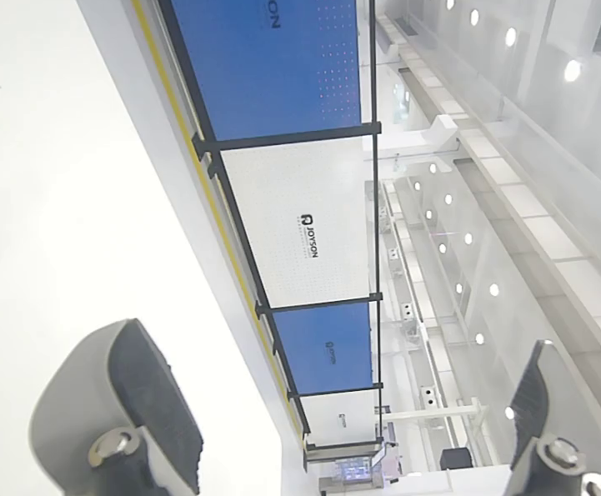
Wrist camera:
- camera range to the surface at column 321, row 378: 345.5 cm
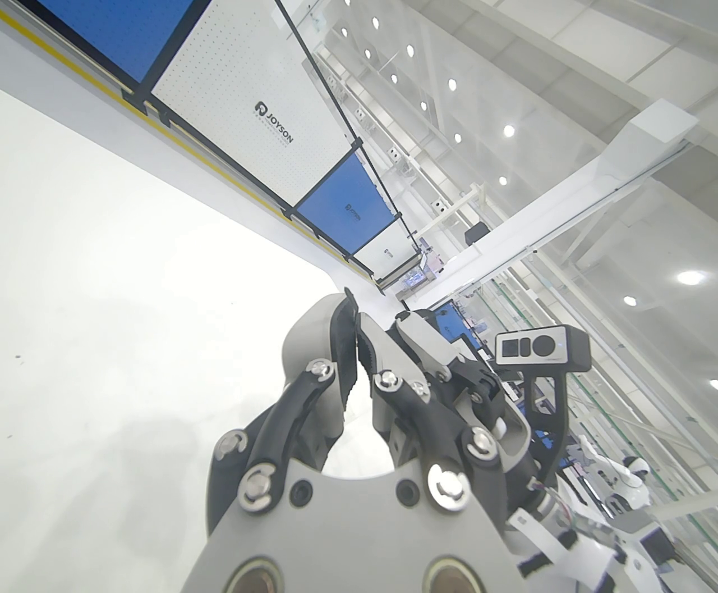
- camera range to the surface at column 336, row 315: 11.6 cm
